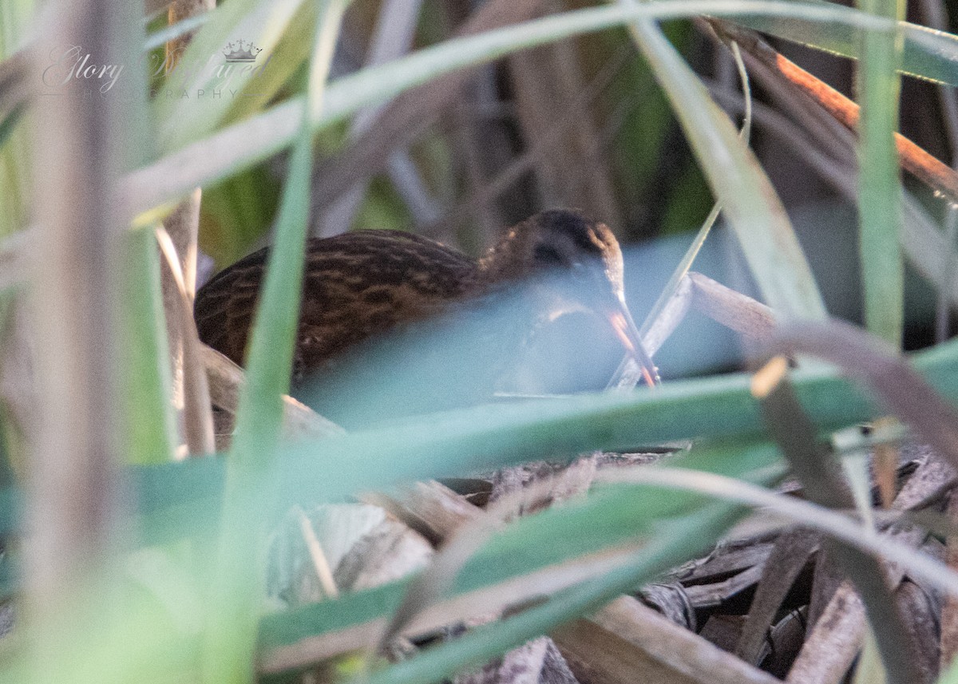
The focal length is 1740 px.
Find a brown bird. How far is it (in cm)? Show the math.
Location: (425, 294)
Opposite edges: (198, 321), (619, 282)
Size in pixels = √((619 − 198)² + (321 − 282)²) = 423 px
Physical size ≈ 16.5 cm
Depth = focal length × physical size / size in pixels = 1740 × 16.5 / 423 = 67.9 cm
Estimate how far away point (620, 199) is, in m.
0.810
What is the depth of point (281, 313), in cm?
36.2
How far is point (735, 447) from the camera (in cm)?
38.2
